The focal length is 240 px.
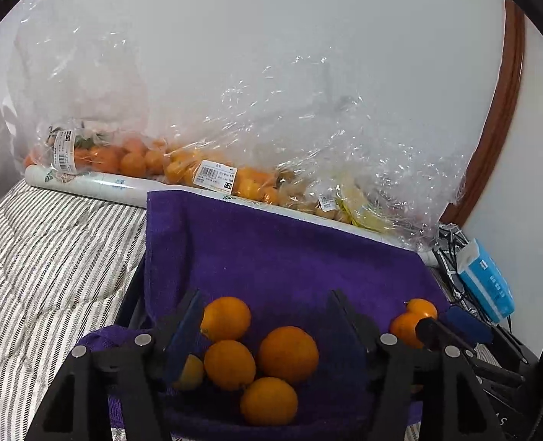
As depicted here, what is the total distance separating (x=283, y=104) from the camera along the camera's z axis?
1.022 feet

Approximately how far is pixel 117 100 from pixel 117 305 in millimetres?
228

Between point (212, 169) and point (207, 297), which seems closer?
point (207, 297)

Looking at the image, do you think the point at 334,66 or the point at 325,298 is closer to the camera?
the point at 325,298

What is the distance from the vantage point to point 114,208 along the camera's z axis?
22.9 cm

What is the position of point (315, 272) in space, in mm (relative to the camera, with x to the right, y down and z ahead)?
(47, 55, 243)

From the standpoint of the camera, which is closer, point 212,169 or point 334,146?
point 212,169

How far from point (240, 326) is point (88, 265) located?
0.147 m

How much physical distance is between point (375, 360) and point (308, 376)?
0.285ft

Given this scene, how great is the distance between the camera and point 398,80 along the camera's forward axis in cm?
33.9

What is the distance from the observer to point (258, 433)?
8.0 centimetres

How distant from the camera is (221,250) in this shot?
223 mm

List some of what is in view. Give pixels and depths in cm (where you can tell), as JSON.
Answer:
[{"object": "purple towel", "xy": [288, 261], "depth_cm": 24.3}, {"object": "striped bed", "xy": [40, 254]}]

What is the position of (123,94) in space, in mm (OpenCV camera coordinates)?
(-171, -151, 205)

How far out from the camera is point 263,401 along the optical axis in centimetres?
10.0

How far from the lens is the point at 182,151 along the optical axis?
307mm

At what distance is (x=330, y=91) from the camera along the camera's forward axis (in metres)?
0.334

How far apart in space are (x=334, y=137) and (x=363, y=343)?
1.071 ft
